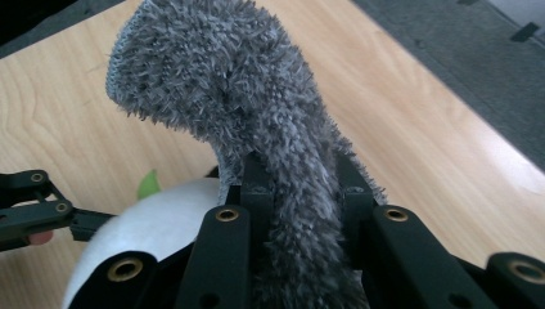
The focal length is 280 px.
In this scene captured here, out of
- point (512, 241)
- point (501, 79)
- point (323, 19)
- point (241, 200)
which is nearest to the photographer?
point (241, 200)

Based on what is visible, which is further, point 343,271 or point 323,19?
point 323,19

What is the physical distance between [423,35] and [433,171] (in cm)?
110.1

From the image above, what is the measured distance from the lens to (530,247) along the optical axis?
8.90 inches

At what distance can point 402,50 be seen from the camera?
0.979 ft

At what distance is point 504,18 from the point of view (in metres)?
1.142

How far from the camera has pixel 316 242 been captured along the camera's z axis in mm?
74

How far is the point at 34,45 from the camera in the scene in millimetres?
305

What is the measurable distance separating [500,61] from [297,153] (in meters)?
1.366

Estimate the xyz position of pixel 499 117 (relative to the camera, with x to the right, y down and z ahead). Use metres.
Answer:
(0.809, -0.129, 0.985)

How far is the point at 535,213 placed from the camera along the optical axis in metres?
0.236

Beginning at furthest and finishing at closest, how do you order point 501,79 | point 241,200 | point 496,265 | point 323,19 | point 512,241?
point 501,79 → point 323,19 → point 512,241 → point 241,200 → point 496,265

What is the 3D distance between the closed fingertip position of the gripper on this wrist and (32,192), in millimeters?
159

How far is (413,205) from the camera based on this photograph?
0.785ft

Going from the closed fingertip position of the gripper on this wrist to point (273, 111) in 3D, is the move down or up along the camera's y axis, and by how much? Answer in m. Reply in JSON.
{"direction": "up", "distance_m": 0.020}

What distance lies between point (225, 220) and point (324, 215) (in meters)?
0.027

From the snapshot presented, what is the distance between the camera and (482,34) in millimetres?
1115

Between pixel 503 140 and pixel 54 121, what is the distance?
0.431 metres

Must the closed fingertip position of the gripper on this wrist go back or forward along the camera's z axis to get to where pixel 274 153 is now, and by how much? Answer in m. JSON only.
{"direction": "back", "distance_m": 0.028}

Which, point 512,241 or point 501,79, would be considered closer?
point 512,241

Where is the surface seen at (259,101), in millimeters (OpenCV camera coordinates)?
(-4, -17, 89)

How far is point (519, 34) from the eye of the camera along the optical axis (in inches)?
43.82

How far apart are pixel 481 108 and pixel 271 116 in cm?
119.3

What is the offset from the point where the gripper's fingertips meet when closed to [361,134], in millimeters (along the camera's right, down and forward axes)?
(76, -25, 151)

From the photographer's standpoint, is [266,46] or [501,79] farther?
[501,79]

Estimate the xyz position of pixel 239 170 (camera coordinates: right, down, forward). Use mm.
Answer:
(-11, 6, 96)
